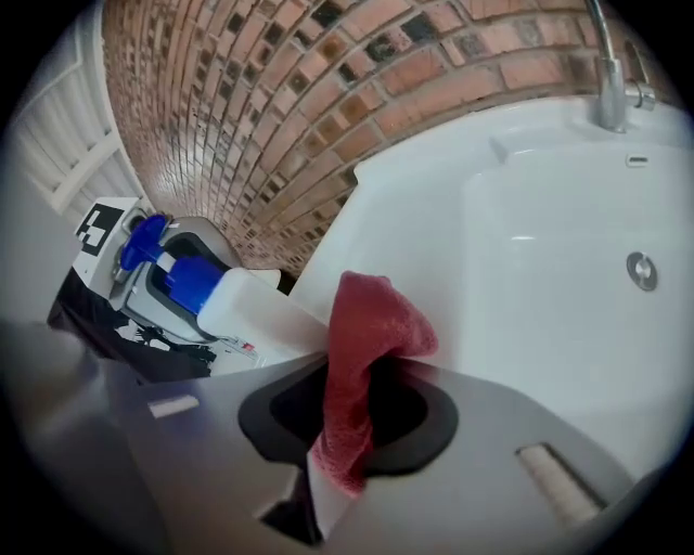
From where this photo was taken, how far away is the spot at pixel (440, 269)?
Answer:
approximately 14.3 centimetres
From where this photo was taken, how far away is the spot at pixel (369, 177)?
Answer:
approximately 33.5 centimetres
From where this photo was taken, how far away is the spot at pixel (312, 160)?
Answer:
approximately 38.5 centimetres
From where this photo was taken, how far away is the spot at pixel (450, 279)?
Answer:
approximately 13.3 centimetres
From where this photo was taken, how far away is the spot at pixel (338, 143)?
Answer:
approximately 32.1 centimetres
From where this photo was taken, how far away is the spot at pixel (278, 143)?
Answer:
approximately 36.0 centimetres
